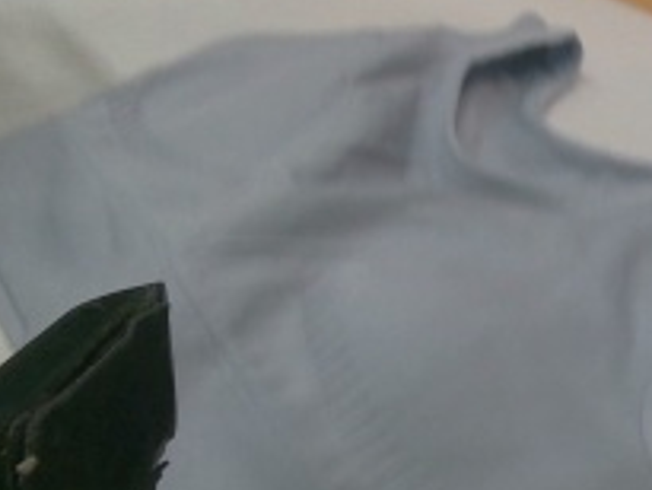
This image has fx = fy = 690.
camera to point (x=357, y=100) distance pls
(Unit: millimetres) 325 millimetres
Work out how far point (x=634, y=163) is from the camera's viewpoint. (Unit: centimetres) 31.5 centimetres
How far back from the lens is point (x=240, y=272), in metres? 0.268 metres
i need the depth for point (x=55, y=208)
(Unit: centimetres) 32.5 centimetres
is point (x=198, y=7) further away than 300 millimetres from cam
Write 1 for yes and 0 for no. 1
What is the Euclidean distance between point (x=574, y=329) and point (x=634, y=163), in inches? 4.5 inches
